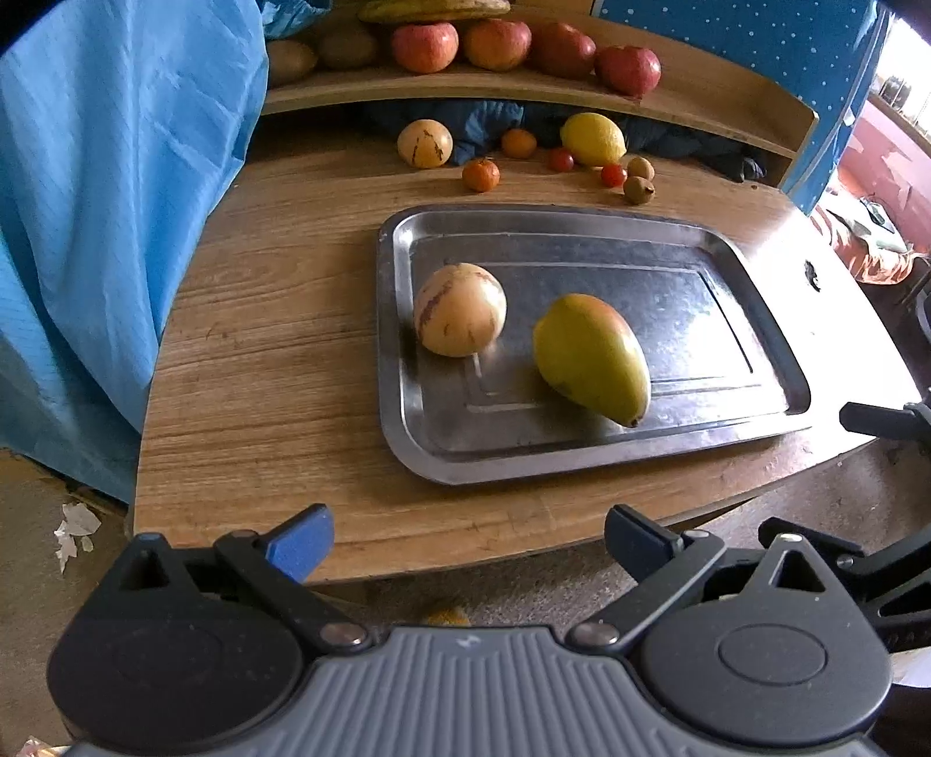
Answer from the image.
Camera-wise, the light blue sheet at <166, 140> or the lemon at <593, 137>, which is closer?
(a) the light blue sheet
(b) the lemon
a

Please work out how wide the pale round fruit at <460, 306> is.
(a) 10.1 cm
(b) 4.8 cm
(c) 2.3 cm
b

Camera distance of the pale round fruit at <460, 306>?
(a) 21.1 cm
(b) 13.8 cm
a

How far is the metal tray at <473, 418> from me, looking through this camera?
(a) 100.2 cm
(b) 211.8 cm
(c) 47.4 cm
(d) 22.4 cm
d

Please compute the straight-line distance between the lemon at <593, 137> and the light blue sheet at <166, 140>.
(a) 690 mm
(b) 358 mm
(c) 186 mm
b

